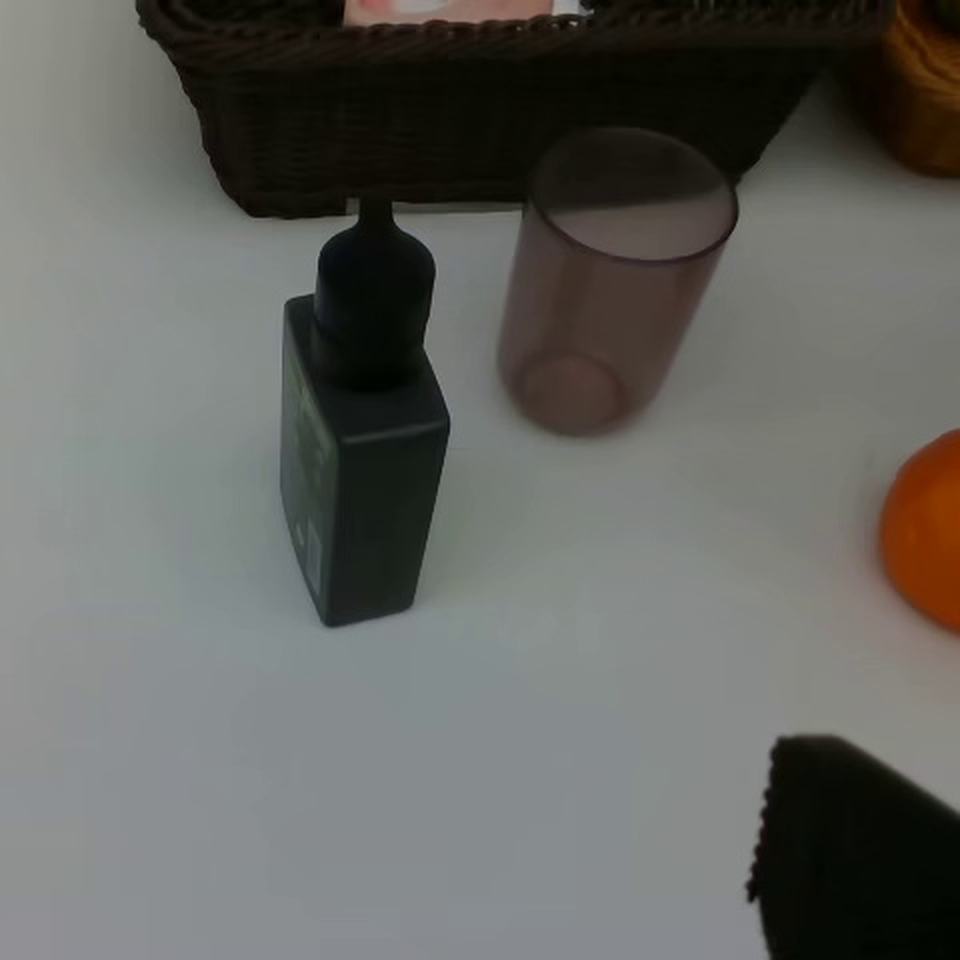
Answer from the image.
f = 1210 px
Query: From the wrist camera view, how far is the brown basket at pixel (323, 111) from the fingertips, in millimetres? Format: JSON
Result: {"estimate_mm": 388}
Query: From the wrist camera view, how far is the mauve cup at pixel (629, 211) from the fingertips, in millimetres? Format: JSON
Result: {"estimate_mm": 330}
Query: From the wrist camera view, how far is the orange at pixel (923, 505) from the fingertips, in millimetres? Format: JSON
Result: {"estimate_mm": 341}
